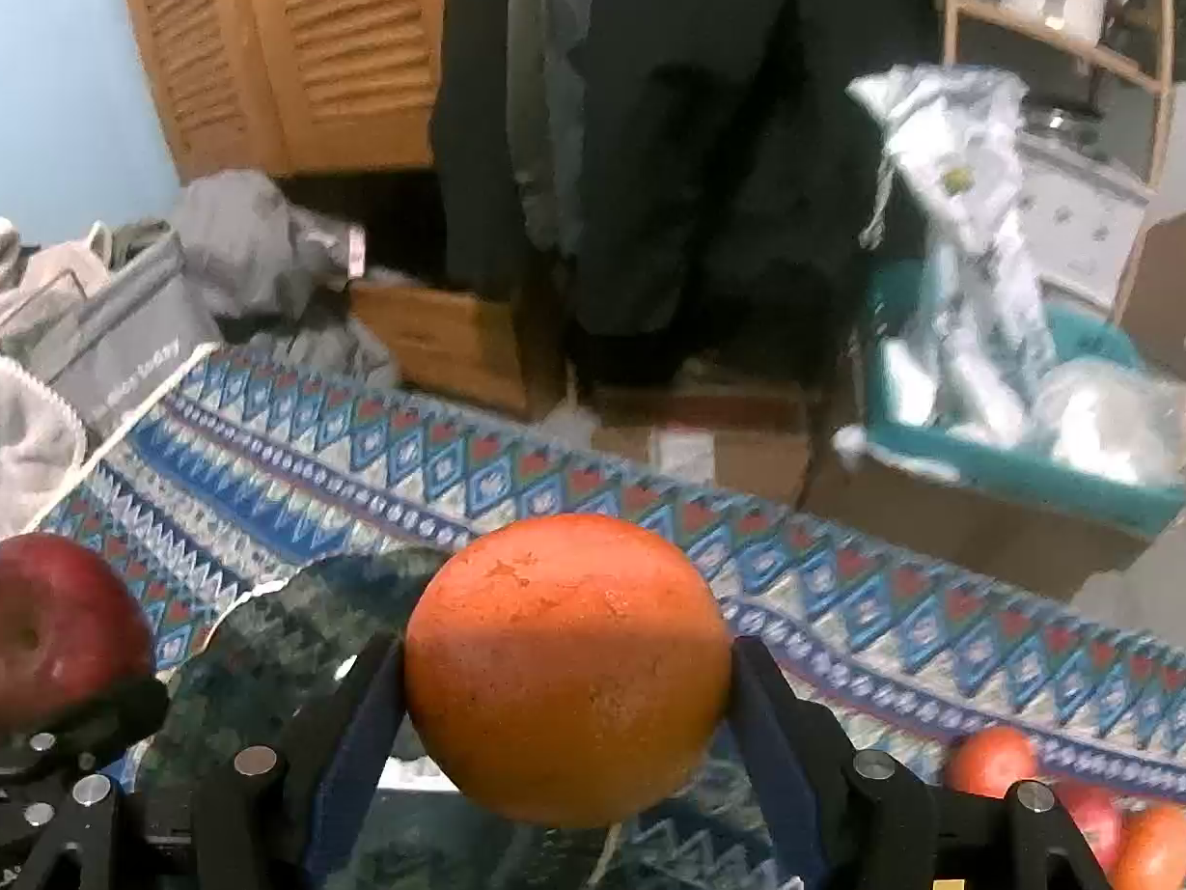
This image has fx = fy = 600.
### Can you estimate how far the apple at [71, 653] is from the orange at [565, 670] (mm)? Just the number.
135

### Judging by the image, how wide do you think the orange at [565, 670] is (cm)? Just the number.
6.0

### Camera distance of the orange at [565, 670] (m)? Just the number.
0.095

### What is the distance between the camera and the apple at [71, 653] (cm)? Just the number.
11.5

